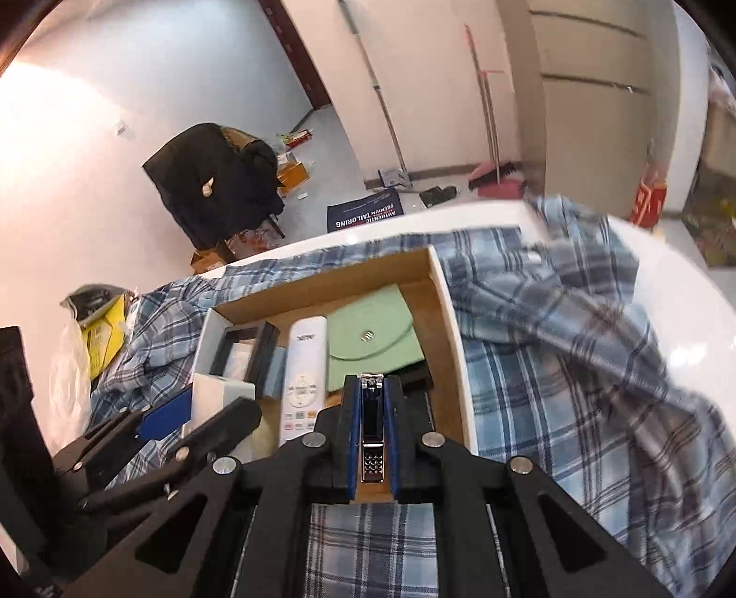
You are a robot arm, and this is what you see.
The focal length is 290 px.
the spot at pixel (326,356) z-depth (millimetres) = 233
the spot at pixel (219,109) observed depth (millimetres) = 1962
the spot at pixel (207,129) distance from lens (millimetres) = 1045
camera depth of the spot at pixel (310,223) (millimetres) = 1716
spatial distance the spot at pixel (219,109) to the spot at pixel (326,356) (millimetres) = 2816
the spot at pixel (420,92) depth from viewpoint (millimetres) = 1143
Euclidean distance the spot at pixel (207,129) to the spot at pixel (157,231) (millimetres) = 863
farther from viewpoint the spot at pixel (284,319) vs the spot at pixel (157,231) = spot at pixel (157,231)
